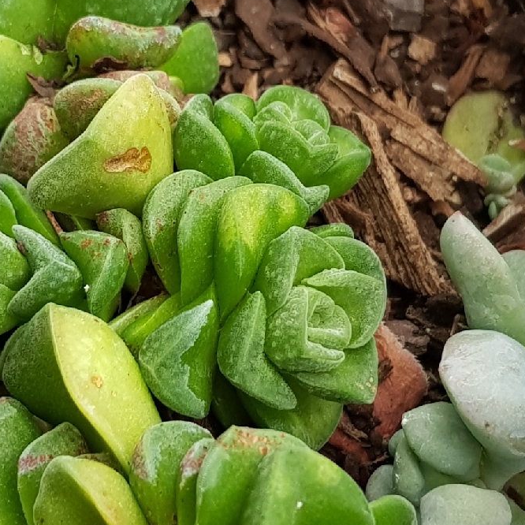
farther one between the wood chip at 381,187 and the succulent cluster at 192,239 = wood chip
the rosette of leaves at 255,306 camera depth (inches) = 6.1
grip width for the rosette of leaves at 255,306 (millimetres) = 36
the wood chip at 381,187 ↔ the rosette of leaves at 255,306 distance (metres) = 0.056
